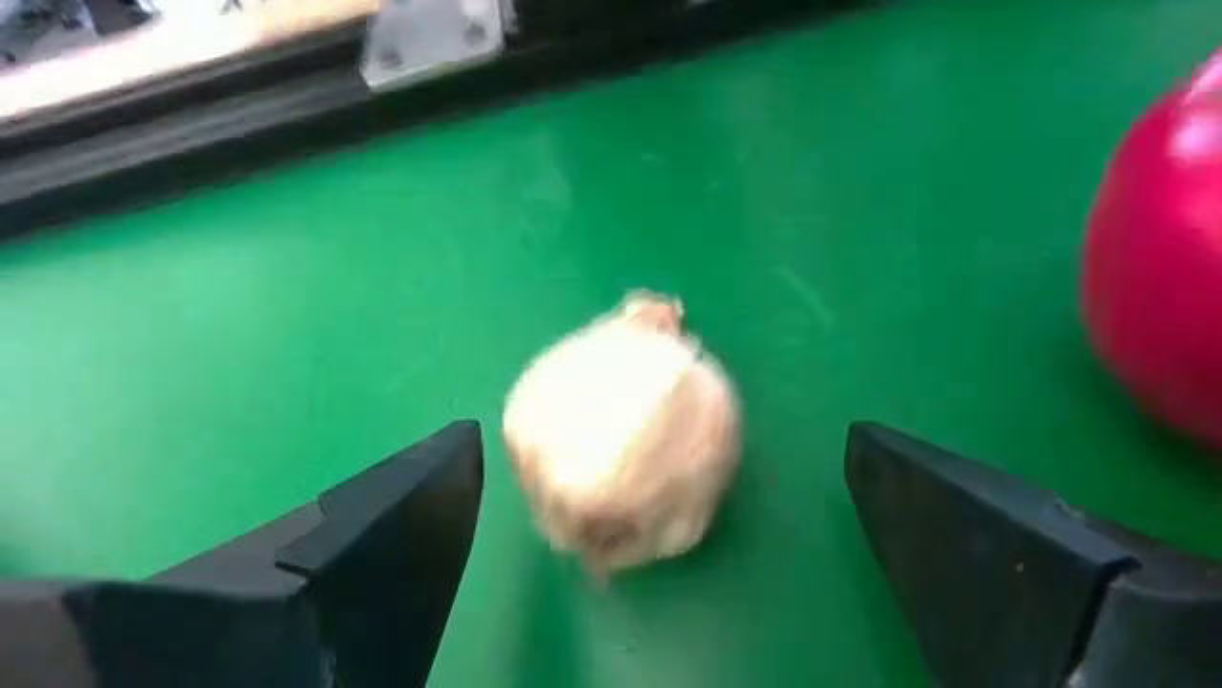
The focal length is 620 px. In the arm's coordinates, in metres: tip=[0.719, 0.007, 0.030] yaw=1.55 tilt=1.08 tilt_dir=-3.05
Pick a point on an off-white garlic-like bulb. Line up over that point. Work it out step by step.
Off-white garlic-like bulb: pixel (625, 430)
Spot straight below the gripper: (673, 458)
Gap right in the image ≈ -0.005 m
Gap up in the image ≈ -0.003 m
Image right, in the arm's axes = (cos(yaw), sin(yaw)) = (cos(1.55), sin(1.55)) = (0.021, 1.000)
Image up, in the arm's axes = (-sin(yaw), cos(yaw)) = (-1.000, 0.021)
Move = gap right × image right + gap up × image up = -0.005 × (0.021, 1.000) + (-0.003) × (-1.000, 0.021) = (0.003, -0.005) m
Target = tip + move = (0.719, 0.007) + (0.003, -0.005) = (0.722, 0.002) m
Length of the move = √(0.003² + (-0.005)²) = 0.006 m
Already lined up (within 0.02 m)? 0.006 < 0.02, so yes
